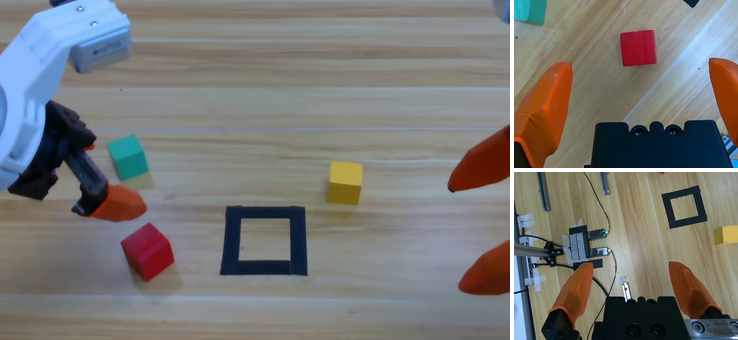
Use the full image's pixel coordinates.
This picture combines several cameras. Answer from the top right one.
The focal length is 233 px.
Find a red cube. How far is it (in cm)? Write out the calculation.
Location: (638, 47)
Opposite edges: (620, 49), (655, 46)
Size in the image = √((655 - 620)² + (49 - 46)²) = 35 px
Physical size ≈ 4.1 cm
Distance from the camera = focal length × physical size / size in the image = 233 × 4.1 / 35 = 27.3 cm
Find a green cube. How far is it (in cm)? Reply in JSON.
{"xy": [524, 6], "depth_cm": 29.1}
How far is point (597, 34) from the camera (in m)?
0.320
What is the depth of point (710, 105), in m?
0.300
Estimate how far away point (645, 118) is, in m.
0.313
